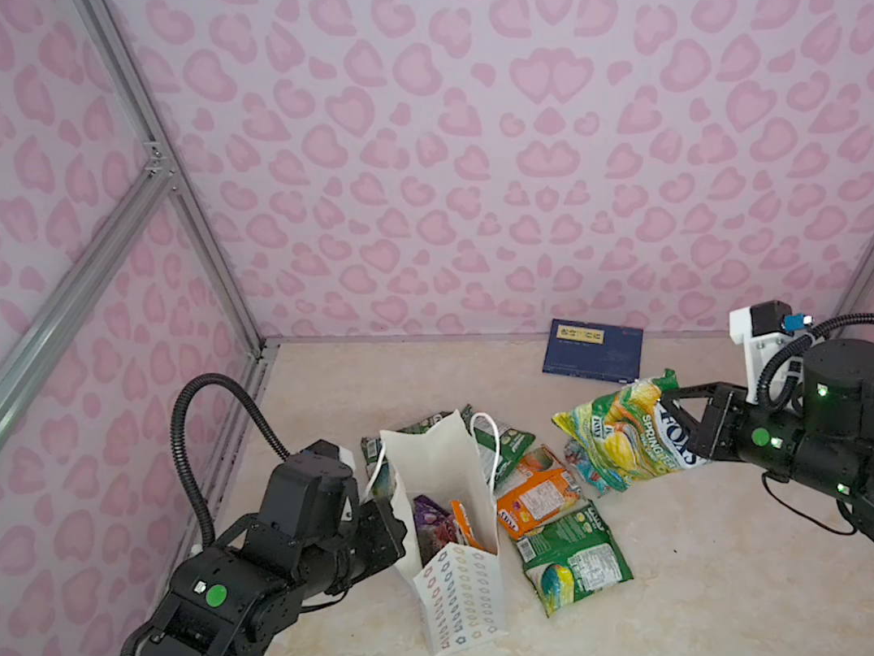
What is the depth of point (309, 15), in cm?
82.3
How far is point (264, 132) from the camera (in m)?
0.936
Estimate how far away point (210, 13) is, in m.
0.812
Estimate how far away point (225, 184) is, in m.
0.995
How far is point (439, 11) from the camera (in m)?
0.824
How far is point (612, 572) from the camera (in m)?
0.890
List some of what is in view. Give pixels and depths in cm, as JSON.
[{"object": "dark blue booklet", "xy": [596, 352], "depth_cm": 120.6}, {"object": "aluminium frame strut", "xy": [150, 176], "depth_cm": 90.2}]
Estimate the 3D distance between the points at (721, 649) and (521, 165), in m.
0.797
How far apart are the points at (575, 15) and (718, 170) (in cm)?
34.0
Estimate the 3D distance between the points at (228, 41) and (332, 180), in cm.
23.0
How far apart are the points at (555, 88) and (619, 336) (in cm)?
48.9
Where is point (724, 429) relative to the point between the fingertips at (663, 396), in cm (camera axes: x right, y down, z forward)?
2.7, 2.8, -10.2
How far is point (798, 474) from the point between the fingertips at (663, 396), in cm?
16.4
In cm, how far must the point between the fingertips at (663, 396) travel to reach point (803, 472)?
16.8
